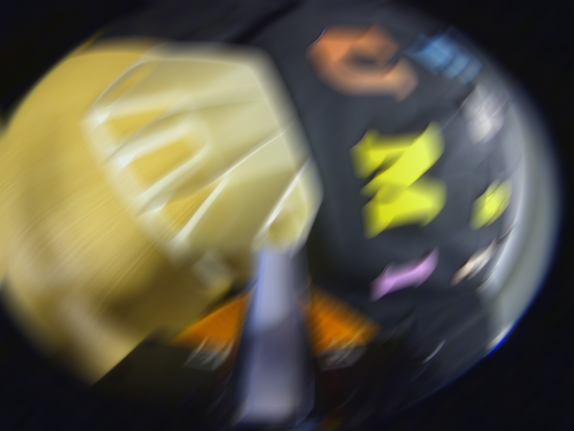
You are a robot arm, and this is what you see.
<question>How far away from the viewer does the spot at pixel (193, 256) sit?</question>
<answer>0.242 m</answer>
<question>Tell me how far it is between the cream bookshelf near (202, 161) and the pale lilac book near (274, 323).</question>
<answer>0.333 m</answer>
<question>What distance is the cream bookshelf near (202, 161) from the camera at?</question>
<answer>0.323 m</answer>
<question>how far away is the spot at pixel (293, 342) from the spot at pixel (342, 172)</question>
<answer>0.544 m</answer>
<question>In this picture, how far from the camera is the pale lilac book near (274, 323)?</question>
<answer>0.099 m</answer>
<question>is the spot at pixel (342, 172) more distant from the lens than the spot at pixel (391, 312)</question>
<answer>no</answer>
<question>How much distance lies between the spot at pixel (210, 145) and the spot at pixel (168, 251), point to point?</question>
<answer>0.237 m</answer>
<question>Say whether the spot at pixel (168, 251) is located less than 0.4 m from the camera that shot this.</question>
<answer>yes</answer>
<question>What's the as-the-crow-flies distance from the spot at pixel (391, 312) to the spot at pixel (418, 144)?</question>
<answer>0.907 m</answer>
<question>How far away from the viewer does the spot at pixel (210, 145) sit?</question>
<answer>0.326 m</answer>
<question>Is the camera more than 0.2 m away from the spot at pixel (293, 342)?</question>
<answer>no</answer>
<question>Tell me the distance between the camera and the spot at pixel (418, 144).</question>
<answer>0.461 m</answer>
